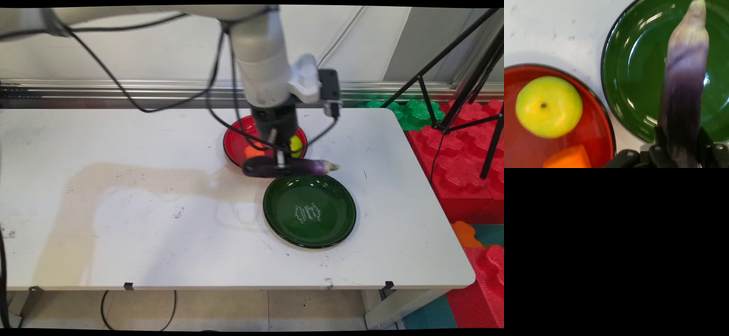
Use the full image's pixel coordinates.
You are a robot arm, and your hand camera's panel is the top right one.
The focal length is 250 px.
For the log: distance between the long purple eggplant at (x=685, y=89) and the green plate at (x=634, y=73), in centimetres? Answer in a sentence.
Measured point to point, the long purple eggplant at (x=685, y=89) and the green plate at (x=634, y=73) are 19.8 cm apart.
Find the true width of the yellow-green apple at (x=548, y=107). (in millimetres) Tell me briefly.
The width of the yellow-green apple at (x=548, y=107) is 81 mm.
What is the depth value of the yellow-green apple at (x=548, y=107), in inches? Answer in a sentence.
Looking through the camera, the yellow-green apple at (x=548, y=107) is about 12.2 in away.
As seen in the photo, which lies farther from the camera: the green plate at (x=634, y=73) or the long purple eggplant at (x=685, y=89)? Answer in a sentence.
Comparing the long purple eggplant at (x=685, y=89) and the green plate at (x=634, y=73), the more distant object is the green plate.
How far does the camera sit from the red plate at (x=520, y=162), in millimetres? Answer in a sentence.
The distance from the camera to the red plate at (x=520, y=162) is 388 mm.
